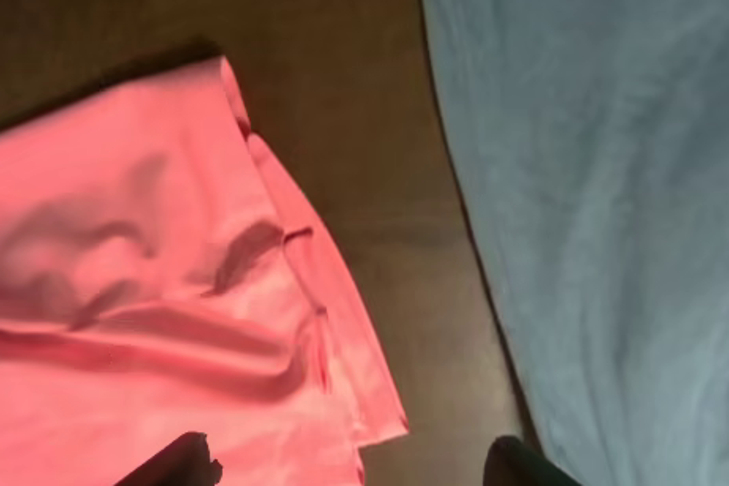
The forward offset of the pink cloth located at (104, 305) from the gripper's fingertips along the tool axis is fifteen centimetres.
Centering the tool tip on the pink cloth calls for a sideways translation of twelve centimetres left.
